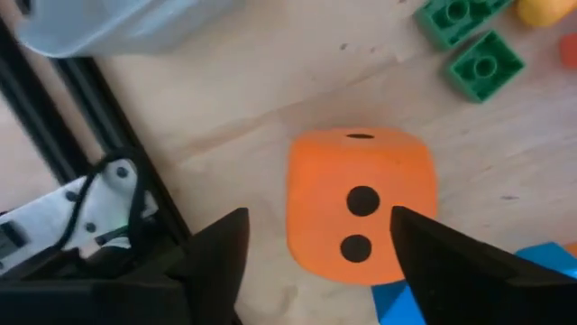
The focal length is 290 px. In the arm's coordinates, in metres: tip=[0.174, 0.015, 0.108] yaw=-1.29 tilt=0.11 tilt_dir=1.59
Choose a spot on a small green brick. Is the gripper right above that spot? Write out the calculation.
Small green brick: at (488, 66)
Going straight down, the gripper lands at: (320, 177)
Gap right in the image: about 0.101 m
Gap up in the image: about 0.054 m
Image right, in the arm's axes = (cos(yaw), sin(yaw)) = (cos(-1.29), sin(-1.29)) = (0.277, -0.961)
Image up, in the arm's axes = (-sin(yaw), cos(yaw)) = (0.961, 0.277)
Move = gap right * image right + gap up * image up = 0.101 * (0.277, -0.961) + 0.054 * (0.961, 0.277) = (0.080, -0.082) m
New position = tip + move = (0.174, 0.015) + (0.080, -0.082) = (0.254, -0.067) m
Distance to move = sqrt(0.080^2 + (-0.082)^2) = 0.115 m
Lined up (within 0.02 m)? 0.115 >= 0.02, so no
